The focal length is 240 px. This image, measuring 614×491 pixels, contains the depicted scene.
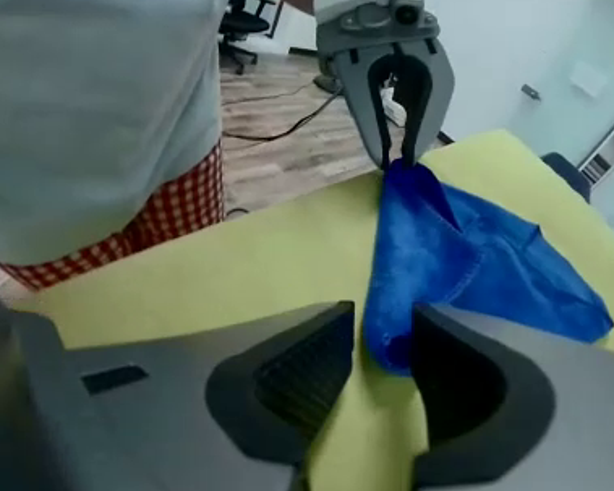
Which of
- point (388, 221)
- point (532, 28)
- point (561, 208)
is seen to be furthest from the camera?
point (532, 28)

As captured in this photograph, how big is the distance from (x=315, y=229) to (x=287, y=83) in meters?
2.334

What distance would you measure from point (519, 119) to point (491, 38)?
0.874m

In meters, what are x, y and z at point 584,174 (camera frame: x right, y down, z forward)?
(2.421, -0.487, 1.199)

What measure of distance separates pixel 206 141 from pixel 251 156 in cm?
109.5

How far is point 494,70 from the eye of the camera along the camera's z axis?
141.3cm

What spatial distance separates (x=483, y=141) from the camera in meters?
0.368

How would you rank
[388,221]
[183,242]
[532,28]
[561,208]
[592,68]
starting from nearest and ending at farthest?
[183,242] < [388,221] < [561,208] < [592,68] < [532,28]

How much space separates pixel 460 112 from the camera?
6.176 ft

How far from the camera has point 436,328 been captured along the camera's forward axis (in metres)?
0.078

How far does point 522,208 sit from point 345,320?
12.83 inches

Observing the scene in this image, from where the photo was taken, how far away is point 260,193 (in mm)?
1243

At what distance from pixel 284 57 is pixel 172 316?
3.100 meters

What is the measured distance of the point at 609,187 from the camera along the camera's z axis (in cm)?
61.1

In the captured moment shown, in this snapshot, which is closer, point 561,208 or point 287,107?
point 561,208

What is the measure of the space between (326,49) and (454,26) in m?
2.786

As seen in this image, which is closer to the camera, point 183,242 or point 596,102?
point 183,242

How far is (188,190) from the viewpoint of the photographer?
0.378 metres

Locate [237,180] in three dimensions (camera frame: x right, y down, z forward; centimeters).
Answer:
(-36.5, -31.6, 125.0)

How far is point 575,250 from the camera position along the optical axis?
9.12 inches

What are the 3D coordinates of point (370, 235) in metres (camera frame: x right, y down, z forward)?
(0.043, -0.006, 0.167)

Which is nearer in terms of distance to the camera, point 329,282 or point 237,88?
point 329,282

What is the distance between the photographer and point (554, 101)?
1.115 meters
